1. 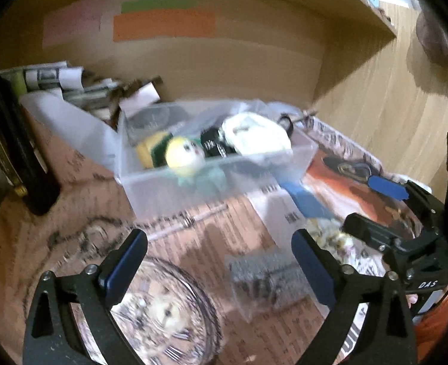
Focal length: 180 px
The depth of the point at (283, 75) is 39cm.
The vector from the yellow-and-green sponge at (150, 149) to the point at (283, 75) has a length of 38cm.
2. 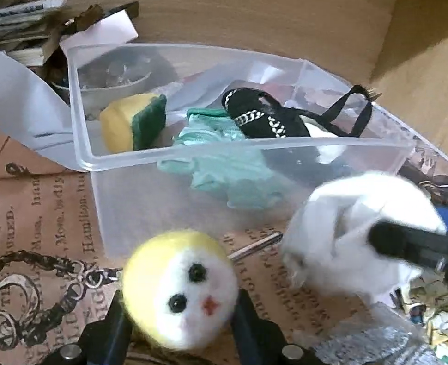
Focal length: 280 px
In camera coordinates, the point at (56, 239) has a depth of 14cm.
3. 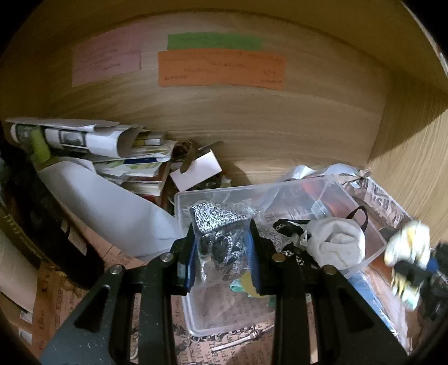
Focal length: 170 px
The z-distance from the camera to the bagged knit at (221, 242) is 11cm.
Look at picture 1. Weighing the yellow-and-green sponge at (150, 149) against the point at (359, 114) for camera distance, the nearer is the yellow-and-green sponge at (150, 149).
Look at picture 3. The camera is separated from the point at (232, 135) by 30cm.
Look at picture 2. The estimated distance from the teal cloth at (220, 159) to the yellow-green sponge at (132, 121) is 9cm.
